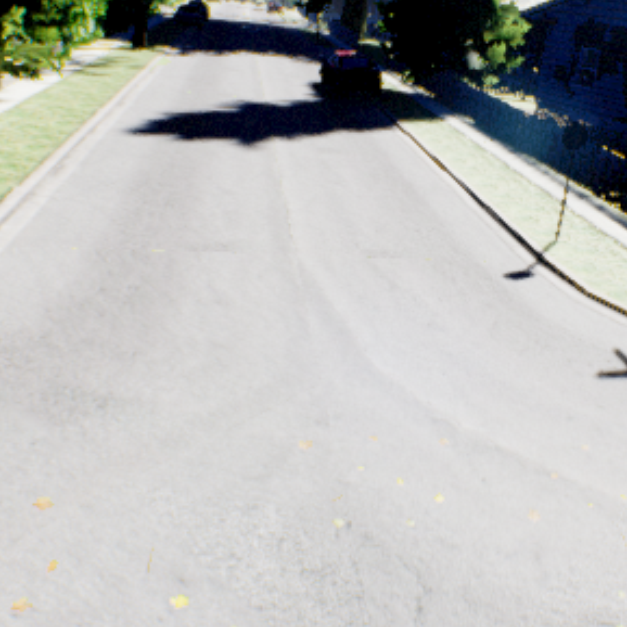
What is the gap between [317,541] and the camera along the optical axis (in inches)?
228

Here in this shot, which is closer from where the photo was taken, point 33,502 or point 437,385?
point 33,502

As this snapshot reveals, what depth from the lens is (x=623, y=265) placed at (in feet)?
38.8

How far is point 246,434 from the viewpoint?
7028 mm

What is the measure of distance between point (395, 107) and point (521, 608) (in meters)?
24.2

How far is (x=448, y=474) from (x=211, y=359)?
3.09 meters

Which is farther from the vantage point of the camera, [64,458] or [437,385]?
[437,385]

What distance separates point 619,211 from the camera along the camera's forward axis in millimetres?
15301

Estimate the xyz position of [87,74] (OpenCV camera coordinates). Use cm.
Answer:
(-770, -855, 2596)

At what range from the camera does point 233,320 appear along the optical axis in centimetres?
921

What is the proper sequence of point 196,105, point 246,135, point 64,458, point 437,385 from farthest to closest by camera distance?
1. point 196,105
2. point 246,135
3. point 437,385
4. point 64,458

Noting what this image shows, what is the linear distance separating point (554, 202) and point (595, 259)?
355 centimetres

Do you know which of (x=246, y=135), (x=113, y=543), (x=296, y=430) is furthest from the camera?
(x=246, y=135)

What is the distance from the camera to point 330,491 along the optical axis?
249 inches

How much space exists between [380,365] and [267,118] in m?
15.8

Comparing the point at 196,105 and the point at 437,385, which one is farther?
the point at 196,105

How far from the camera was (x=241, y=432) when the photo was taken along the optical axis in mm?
7060

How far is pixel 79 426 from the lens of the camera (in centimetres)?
710

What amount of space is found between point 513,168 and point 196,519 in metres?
15.3

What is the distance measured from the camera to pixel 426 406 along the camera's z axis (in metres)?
7.55

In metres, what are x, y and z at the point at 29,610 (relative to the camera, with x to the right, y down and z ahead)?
(-1.74, 1.87, 5.26)

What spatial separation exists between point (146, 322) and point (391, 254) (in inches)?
173

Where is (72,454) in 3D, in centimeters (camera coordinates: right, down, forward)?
(-196, 115, 672)
